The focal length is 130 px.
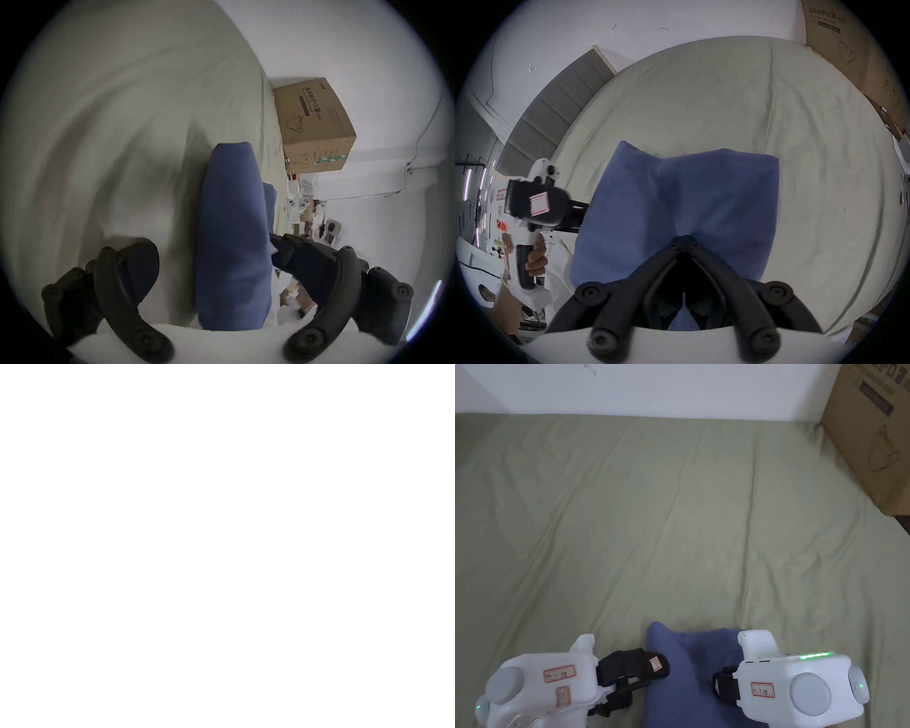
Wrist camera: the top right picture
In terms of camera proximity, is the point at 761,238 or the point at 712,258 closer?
the point at 712,258

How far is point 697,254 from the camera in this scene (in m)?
0.077

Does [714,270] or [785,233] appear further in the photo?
[785,233]

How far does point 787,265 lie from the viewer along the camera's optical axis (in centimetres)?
8.8

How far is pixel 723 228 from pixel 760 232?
0.037 m

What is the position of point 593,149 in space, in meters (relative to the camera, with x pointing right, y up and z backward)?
(-0.230, 0.084, -0.295)

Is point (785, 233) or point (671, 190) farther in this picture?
point (671, 190)

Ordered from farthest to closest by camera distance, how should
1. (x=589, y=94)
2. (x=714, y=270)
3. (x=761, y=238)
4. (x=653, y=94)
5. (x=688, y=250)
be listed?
(x=589, y=94)
(x=653, y=94)
(x=761, y=238)
(x=688, y=250)
(x=714, y=270)

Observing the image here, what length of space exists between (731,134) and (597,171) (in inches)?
10.43

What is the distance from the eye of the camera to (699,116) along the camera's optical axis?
0.201 metres

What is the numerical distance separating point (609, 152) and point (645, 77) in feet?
1.200

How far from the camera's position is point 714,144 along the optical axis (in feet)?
0.557

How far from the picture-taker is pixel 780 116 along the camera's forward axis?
0.150 meters

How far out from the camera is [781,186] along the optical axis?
12.0 centimetres

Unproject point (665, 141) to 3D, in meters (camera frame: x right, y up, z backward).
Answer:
(-0.027, 0.063, -0.204)

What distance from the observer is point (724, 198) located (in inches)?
5.26

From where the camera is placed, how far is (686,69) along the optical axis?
0.307m

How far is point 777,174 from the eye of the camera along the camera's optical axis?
0.121 m

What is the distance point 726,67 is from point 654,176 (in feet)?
1.086

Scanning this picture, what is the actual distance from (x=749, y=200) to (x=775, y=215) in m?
0.031

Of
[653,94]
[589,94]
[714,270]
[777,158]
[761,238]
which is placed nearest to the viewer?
[714,270]

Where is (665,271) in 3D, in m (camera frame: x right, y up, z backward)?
(-0.009, -0.049, -0.063)

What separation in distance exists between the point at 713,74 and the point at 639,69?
51.3 centimetres
